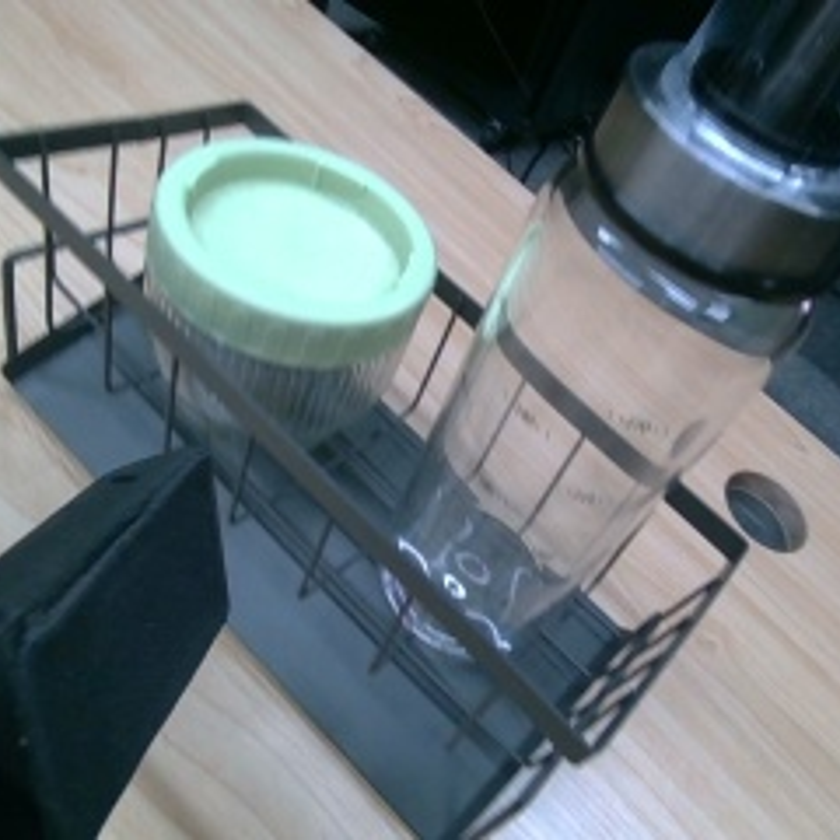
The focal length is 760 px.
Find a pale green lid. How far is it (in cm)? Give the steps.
Pixel: (285, 264)
Edge pixels: (157, 187), (414, 315)
Size in pixels = √((414 − 157)² + (315 − 187)²) = 287 px
Real size ≈ 7.3 cm
Depth = focal length × real size / size in pixels = 760 × 7.3 / 287 = 19.3 cm
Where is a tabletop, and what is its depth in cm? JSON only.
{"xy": [771, 516], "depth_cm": 39.2}
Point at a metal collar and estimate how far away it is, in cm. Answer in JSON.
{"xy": [708, 194], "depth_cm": 11.5}
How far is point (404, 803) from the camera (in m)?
0.237
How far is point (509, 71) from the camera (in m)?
1.583
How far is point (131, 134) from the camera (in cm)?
23.7
